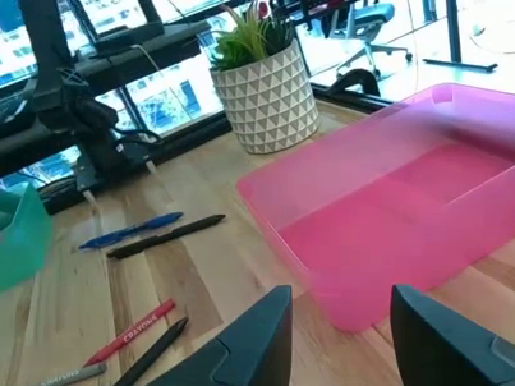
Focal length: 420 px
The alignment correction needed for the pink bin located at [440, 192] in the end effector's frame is 5 in right and 2 in down.
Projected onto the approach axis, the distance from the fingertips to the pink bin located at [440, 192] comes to 12 in.
